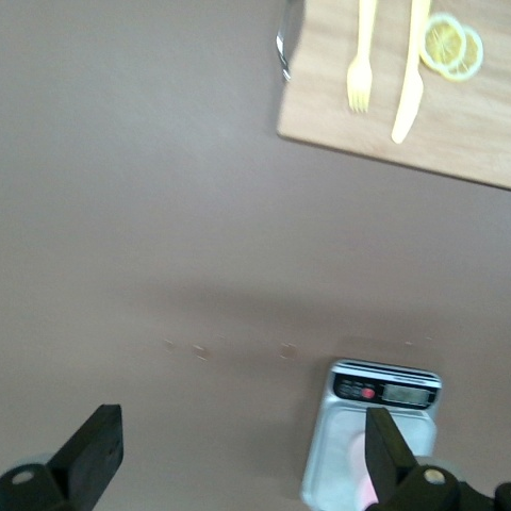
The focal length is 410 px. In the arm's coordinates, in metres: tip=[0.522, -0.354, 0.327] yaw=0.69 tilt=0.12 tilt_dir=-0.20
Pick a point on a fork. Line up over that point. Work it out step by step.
Fork: at (359, 77)
Spot straight below the gripper: (240, 260)
Gap right in the picture ≈ 0.138 m
Gap up in the picture ≈ 0.205 m
Picture right, in the arm's axes = (cos(yaw), sin(yaw)) = (cos(0.69), sin(0.69)) = (0.771, 0.637)
Picture up, in the arm's axes = (-sin(yaw), cos(yaw)) = (-0.637, 0.771)
Move = gap right × picture right + gap up × picture up = 0.138 × (0.771, 0.637) + 0.205 × (-0.637, 0.771) = (-0.024, 0.246) m
Target = tip + move = (0.522, -0.354) + (-0.024, 0.246) = (0.498, -0.108) m
Length of the move = √((-0.024)² + 0.246²) = 0.247 m
Lined up already (within 0.02 m)? 0.247 ≥ 0.02, so no
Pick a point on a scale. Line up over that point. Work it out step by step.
Scale: at (335, 484)
Spot straight below the gripper: (240, 260)
Gap right in the picture ≈ 0.111 m
Gap up in the picture ≈ -0.287 m
Picture right, in the arm's axes = (cos(yaw), sin(yaw)) = (cos(0.69), sin(0.69)) = (0.771, 0.637)
Picture up, in the arm's axes = (-sin(yaw), cos(yaw)) = (-0.637, 0.771)
Move = gap right × picture right + gap up × picture up = 0.111 × (0.771, 0.637) + (-0.287) × (-0.637, 0.771) = (0.268, -0.151) m
Target = tip + move = (0.522, -0.354) + (0.268, -0.151) = (0.790, -0.505) m
Length of the move = √(0.268² + (-0.151)²) = 0.308 m
Lined up already (within 0.02 m)? 0.308 ≥ 0.02, so no
